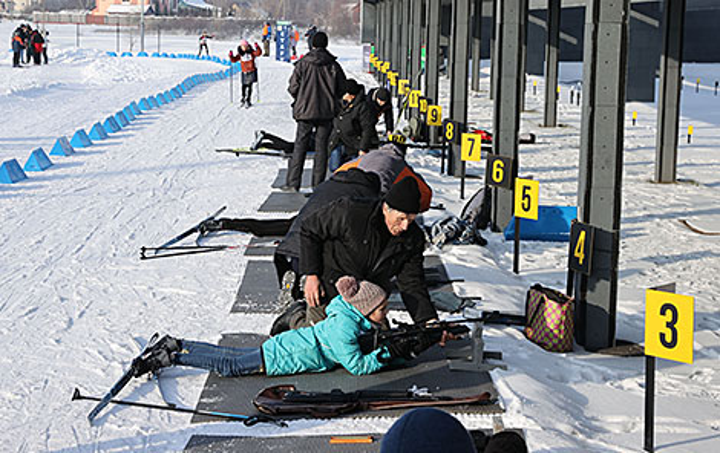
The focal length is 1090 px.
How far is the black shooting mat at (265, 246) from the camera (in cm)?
1106.2
